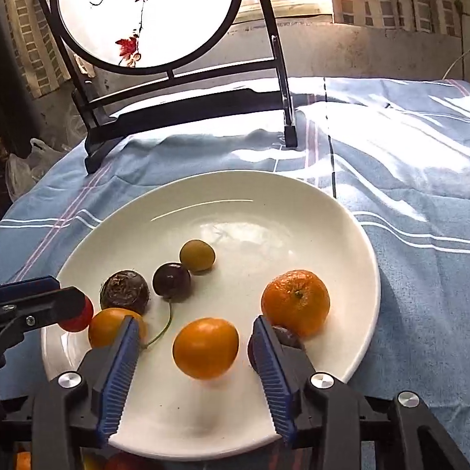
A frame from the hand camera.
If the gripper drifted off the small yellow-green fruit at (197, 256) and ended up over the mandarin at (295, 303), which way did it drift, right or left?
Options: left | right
right
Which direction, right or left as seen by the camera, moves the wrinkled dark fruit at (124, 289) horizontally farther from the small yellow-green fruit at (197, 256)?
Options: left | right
left
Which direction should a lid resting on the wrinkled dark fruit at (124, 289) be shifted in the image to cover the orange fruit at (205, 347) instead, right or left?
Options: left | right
right
